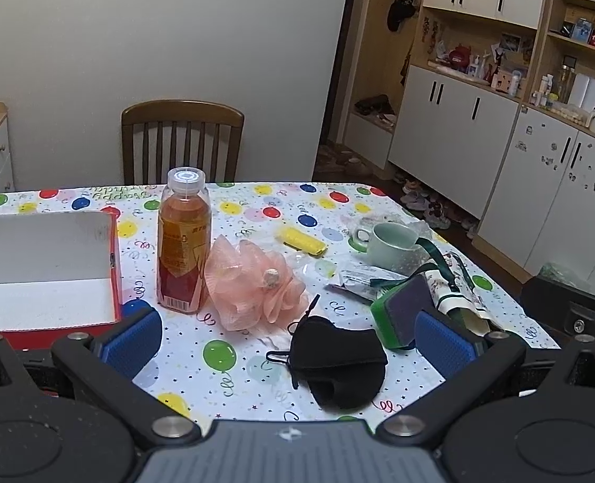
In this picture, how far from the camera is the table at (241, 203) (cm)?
approximately 79.8 centimeters
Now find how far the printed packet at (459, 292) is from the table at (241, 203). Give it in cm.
approximately 46.3 centimeters
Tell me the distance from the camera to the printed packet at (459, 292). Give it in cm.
approximately 53.6 centimeters
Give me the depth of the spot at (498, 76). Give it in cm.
approximately 222.5 centimeters
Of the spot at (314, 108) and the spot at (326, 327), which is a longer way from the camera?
the spot at (314, 108)
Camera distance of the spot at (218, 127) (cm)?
approximately 141.1 centimeters
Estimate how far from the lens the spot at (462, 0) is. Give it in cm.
approximately 208.9 centimeters
